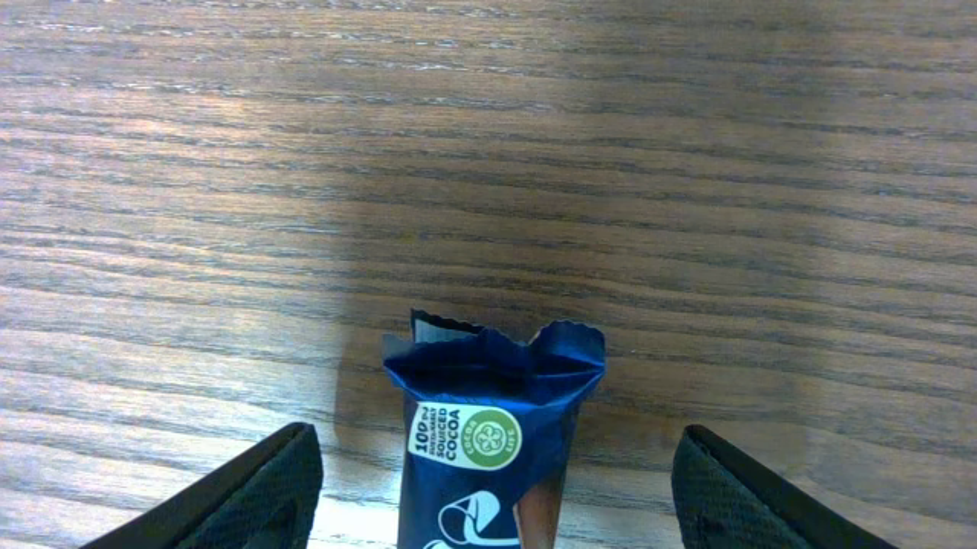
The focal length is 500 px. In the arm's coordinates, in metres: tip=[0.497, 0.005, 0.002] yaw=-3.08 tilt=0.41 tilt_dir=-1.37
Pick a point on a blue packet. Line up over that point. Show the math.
Blue packet: at (496, 389)
Spot straight below the gripper: (487, 450)
Offset right in the image: about 0.002 m
Offset up in the image: about 0.015 m
Image right, in the arm's axes = (cos(yaw), sin(yaw)) = (cos(-3.08), sin(-3.08)) = (-0.998, -0.062)
Image up, in the arm's axes = (-sin(yaw), cos(yaw)) = (0.062, -0.998)
Move = offset right * image right + offset up * image up = 0.002 * (-0.998, -0.062) + 0.015 * (0.062, -0.998) = (-0.001, -0.015) m
Target = tip + move = (0.497, 0.005) + (-0.001, -0.015) = (0.496, -0.010) m
Length of the move = sqrt((-0.001)^2 + (-0.015)^2) = 0.015 m
Lined up before moving (within 0.02 m)? 0.015 < 0.02, so yes
